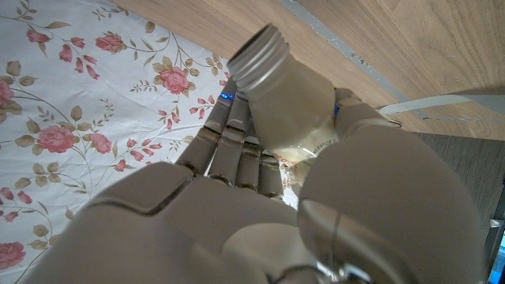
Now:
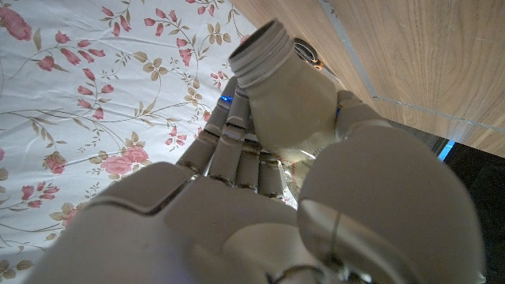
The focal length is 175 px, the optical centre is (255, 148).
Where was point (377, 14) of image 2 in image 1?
[416, 54]
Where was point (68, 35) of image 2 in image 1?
[135, 139]
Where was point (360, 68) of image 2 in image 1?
[401, 97]
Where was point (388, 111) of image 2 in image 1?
[446, 128]
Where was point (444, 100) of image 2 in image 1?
out of view
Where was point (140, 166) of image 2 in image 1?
hidden
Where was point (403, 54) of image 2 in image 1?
[457, 78]
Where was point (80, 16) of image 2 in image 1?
[144, 122]
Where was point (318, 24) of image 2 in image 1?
[347, 73]
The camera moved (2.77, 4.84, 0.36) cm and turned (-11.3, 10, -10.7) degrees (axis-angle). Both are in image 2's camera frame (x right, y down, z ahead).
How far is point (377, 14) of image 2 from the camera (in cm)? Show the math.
Match in image 1: (416, 54)
Lens distortion: small, but non-square pixels can throw off triangulation
Depth by eye ≈ 25.7 cm
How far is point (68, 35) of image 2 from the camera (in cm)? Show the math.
Match in image 1: (135, 139)
Lens distortion: small, but non-square pixels can throw off triangulation
Depth by eye ≈ 32.7 cm
